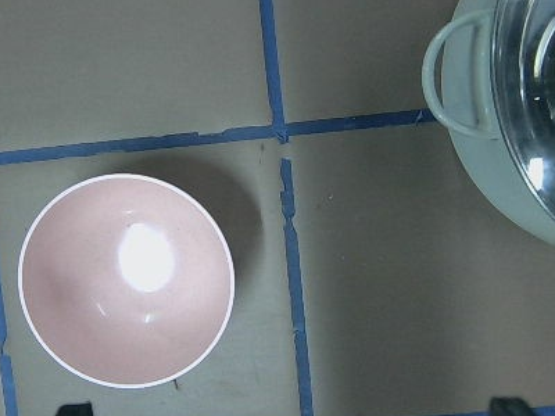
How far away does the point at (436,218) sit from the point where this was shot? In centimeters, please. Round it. Close to 49 centimeters.
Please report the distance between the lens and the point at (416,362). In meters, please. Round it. It's roughly 0.51 meters from the lens.
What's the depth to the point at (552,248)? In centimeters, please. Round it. That's 50 centimeters.
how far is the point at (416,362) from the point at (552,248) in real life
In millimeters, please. I'd say 134 millimeters.
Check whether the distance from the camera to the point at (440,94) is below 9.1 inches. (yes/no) No.
